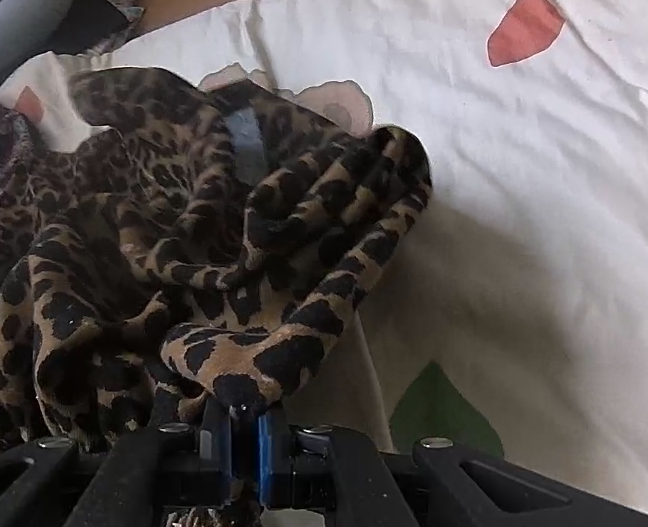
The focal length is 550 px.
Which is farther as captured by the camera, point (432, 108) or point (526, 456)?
point (432, 108)

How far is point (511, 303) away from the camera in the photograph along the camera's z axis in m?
0.289

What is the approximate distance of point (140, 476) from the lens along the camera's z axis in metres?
0.075

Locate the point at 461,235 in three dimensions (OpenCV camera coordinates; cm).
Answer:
(8.2, -1.7, 32.3)

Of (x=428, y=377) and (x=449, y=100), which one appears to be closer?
(x=428, y=377)

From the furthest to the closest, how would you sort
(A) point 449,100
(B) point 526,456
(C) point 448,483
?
(A) point 449,100 > (B) point 526,456 > (C) point 448,483

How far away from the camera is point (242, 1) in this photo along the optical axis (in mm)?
542

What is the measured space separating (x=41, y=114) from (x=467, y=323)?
21.47 inches

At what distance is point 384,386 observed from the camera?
300mm

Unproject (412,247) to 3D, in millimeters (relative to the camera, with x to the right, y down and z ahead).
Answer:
(54, -9, 331)

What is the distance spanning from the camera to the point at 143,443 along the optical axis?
0.285ft

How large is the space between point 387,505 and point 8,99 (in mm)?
714

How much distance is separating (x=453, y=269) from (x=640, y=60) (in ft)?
0.644

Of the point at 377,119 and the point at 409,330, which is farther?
the point at 377,119

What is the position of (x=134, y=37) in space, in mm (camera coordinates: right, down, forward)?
(-241, -300, 650)

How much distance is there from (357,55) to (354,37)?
0.024m

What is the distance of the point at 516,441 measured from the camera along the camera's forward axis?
0.256 meters

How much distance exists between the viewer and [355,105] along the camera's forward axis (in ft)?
1.344

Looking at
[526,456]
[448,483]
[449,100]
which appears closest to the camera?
[448,483]

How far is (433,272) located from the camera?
0.318 meters

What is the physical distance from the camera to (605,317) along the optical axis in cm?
26.4

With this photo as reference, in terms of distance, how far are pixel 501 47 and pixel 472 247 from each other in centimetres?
16.1

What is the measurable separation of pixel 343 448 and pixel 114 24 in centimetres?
71.8
